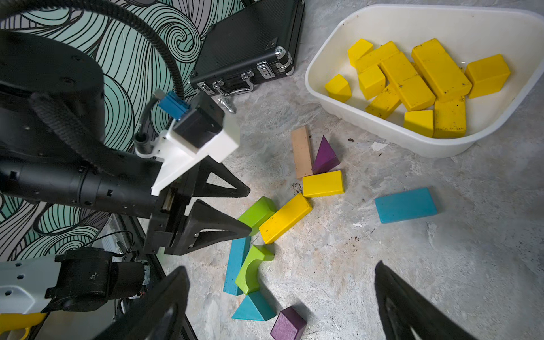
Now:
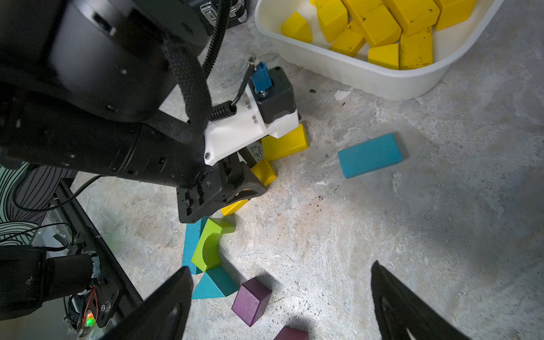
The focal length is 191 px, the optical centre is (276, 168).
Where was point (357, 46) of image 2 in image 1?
[394, 105]
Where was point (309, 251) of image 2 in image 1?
[344, 289]
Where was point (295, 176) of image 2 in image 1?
[332, 215]
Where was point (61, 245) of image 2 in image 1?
[121, 252]
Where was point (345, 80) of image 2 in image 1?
[381, 134]
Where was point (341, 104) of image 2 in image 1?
[378, 154]
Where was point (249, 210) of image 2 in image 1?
[288, 241]
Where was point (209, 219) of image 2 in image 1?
[252, 245]
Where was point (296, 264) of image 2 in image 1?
[331, 299]
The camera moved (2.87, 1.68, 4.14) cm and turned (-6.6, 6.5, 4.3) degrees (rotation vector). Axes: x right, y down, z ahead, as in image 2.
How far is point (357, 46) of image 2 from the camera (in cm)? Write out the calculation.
Match in image 1: (394, 105)
Lens distortion: small, but non-square pixels can throw off triangulation
Depth by eye ≈ 24.2 cm
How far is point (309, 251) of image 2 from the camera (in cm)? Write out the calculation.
Match in image 1: (344, 289)
Lens distortion: small, but non-square pixels can throw off triangulation
Depth by eye ≈ 22.7 cm
